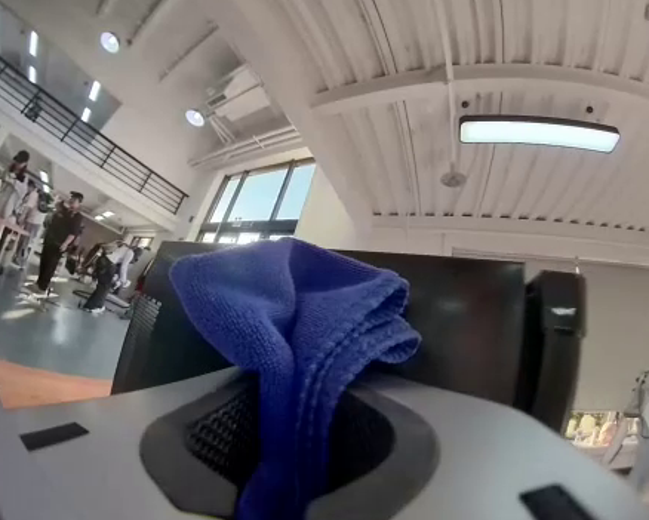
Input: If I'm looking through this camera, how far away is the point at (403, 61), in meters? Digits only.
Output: 1.23
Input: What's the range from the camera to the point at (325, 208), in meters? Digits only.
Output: 3.85
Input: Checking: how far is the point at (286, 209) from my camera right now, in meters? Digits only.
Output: 4.72
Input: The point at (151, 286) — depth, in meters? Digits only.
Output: 0.22
